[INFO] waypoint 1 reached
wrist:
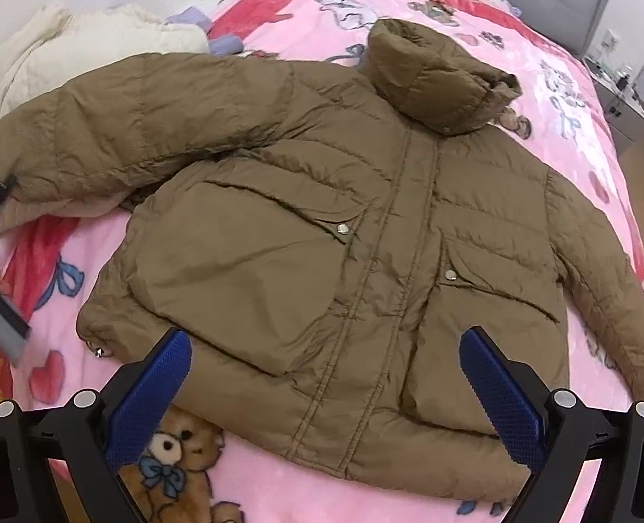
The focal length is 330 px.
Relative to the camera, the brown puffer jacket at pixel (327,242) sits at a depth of 36.0 cm.
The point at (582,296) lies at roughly 41.2 cm from the camera.
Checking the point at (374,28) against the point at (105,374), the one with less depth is the point at (105,374).
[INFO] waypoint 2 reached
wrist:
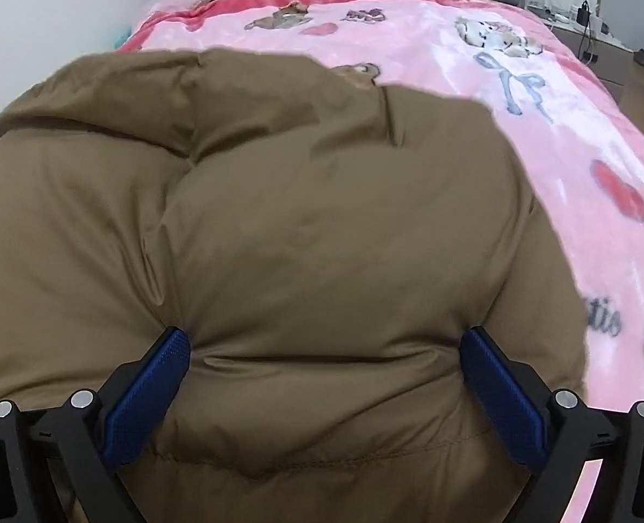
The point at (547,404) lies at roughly 6.4 cm from the camera.
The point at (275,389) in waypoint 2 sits 10.2 cm from the camera.
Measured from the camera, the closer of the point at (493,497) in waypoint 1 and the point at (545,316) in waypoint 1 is the point at (493,497) in waypoint 1.
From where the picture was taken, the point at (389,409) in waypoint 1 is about 31.0 cm away.
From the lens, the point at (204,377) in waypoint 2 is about 10.8 cm away.
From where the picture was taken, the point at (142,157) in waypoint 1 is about 35.2 cm away.
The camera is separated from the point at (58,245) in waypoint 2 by 10.8 cm.
